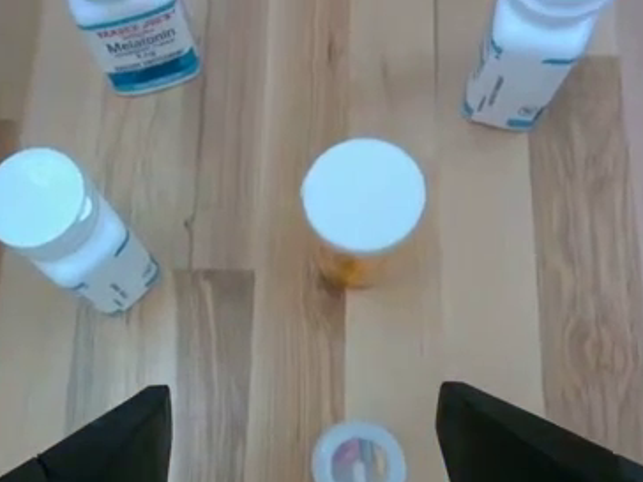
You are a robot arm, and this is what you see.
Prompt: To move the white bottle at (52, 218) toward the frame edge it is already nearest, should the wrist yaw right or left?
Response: Right.

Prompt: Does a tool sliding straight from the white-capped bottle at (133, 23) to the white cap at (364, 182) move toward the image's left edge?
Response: No.

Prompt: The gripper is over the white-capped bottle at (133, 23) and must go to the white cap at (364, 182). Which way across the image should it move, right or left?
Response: Right.

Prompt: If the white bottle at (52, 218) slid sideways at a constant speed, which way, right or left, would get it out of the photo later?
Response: Right.

